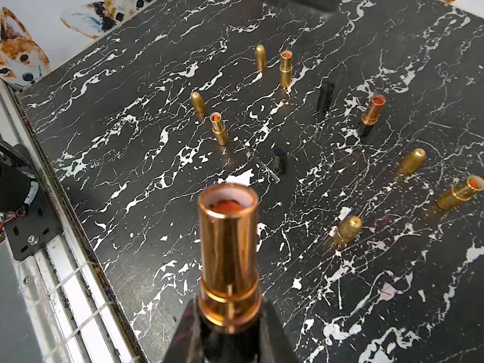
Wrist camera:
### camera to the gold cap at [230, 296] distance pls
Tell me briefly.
That's 69 mm.

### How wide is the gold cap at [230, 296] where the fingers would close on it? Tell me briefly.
Best guess: 14 mm.

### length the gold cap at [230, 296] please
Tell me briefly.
Roughly 39 mm.

